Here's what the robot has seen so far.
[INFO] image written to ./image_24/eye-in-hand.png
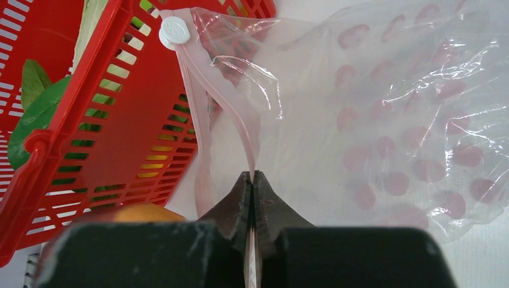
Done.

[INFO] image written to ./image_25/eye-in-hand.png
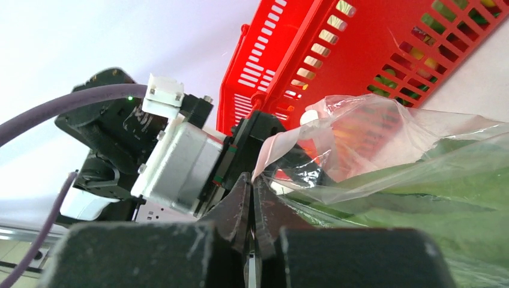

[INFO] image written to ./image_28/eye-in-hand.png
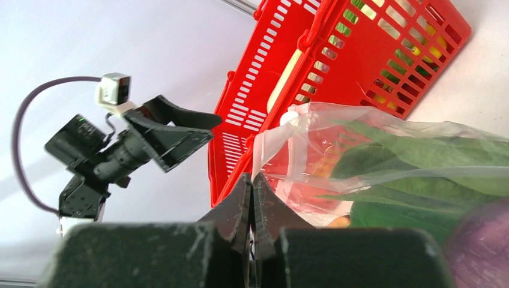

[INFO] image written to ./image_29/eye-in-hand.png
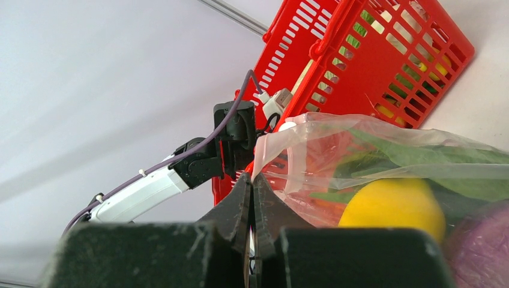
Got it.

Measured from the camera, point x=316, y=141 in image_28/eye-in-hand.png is 18.3 cm away.
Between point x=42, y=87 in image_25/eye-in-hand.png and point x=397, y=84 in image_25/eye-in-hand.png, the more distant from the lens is point x=42, y=87 in image_25/eye-in-hand.png.
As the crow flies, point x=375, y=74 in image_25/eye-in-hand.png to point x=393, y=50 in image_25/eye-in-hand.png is 3.3 cm.
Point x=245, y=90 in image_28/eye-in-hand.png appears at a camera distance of 63.4 cm.
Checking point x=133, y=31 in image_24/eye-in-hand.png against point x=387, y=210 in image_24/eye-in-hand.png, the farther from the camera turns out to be point x=387, y=210 in image_24/eye-in-hand.png.
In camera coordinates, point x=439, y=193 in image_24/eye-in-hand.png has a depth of 27.3 cm.
